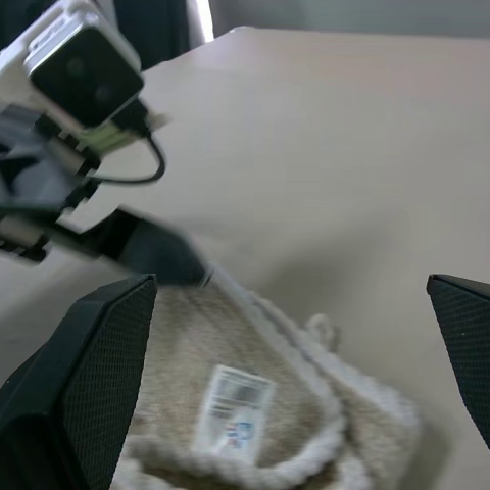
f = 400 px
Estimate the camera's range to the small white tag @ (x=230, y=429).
Approx. 19.3 cm
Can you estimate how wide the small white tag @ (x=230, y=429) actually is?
Approx. 3.3 cm
